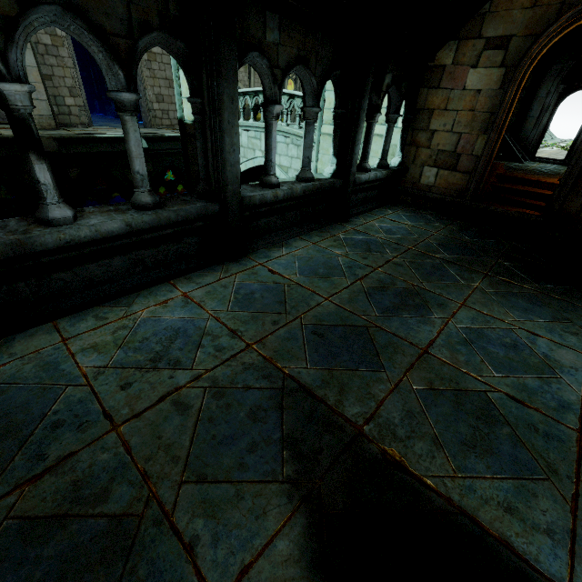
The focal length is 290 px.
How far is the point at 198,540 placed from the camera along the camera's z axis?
172 cm

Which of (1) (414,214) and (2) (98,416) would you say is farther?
(1) (414,214)

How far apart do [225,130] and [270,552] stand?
14.0 feet

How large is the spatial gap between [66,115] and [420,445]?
17313mm

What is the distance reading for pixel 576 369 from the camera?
3.16 meters

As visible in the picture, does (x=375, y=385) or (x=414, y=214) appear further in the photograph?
(x=414, y=214)

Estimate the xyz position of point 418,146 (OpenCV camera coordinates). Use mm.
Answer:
(3595, -4055, 8188)

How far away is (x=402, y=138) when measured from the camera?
812cm

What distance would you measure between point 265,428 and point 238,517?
62 cm

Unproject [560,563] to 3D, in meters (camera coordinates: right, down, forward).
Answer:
(1.62, 1.63, 1.75)

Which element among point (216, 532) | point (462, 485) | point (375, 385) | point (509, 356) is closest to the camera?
point (216, 532)

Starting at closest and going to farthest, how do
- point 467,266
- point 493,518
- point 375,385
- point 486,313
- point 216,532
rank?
point 216,532, point 493,518, point 375,385, point 486,313, point 467,266

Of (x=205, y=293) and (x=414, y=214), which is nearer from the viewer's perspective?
(x=205, y=293)

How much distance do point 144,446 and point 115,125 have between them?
17661 mm

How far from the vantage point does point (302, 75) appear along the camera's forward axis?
4766 mm

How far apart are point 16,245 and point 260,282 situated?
8.72ft

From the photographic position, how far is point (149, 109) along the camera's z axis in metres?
14.8

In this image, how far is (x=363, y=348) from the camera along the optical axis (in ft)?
10.6

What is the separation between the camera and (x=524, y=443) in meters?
2.39

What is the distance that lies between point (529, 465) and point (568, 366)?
164 cm

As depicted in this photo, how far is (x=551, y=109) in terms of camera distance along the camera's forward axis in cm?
1110

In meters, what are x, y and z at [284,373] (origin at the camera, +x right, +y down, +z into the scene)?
(-0.07, 0.81, 2.85)

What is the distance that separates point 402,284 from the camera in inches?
178
